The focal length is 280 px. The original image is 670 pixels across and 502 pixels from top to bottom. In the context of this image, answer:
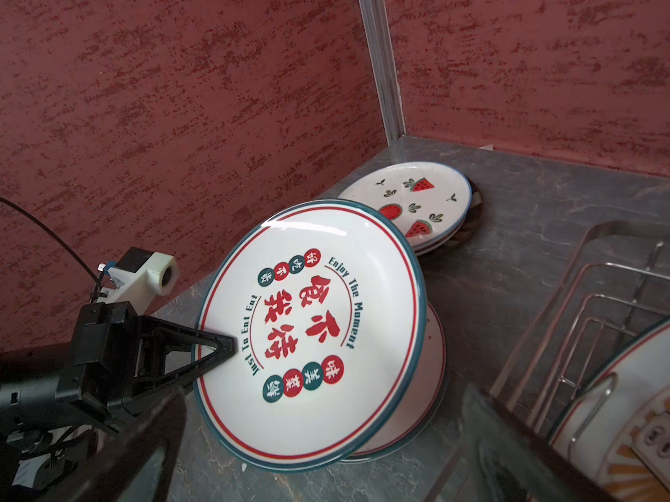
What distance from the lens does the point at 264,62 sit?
49.7 cm

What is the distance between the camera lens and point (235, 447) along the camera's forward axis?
0.189 m

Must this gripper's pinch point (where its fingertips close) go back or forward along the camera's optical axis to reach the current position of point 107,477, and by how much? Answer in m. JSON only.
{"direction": "back", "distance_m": 0.034}

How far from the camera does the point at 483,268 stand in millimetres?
350

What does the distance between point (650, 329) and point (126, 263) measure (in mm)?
401

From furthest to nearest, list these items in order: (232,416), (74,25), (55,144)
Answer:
(55,144) > (74,25) > (232,416)

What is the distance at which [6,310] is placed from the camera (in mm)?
424

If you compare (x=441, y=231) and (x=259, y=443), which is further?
(x=441, y=231)

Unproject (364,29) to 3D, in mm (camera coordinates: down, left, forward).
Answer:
(-428, -60, 577)

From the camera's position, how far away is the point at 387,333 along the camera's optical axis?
0.197 m

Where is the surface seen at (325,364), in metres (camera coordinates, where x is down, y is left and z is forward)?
(0.079, 0.007, 0.212)

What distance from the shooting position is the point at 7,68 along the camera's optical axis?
332 millimetres

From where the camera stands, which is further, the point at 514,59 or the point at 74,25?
the point at 514,59

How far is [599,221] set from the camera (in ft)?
1.132

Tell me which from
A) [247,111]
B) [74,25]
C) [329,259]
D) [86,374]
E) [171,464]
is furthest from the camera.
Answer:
[247,111]

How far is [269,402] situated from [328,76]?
0.572m

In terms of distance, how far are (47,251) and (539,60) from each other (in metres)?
0.789

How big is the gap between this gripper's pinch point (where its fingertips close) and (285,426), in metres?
0.123

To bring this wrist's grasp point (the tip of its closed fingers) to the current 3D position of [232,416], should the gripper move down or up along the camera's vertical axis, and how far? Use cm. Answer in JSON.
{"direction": "down", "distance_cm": 6.6}

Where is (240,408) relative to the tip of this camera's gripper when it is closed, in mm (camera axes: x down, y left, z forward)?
(62, 65, 115)

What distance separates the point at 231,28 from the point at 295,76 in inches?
5.10

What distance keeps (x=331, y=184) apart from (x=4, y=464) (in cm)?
61.4

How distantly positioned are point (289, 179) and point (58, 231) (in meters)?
0.406

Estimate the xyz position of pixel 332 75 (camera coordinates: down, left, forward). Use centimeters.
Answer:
(-34.0, 0.6, 57.6)

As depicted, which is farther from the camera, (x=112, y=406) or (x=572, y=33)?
(x=572, y=33)

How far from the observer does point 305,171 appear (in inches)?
24.66

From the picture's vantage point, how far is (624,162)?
405mm
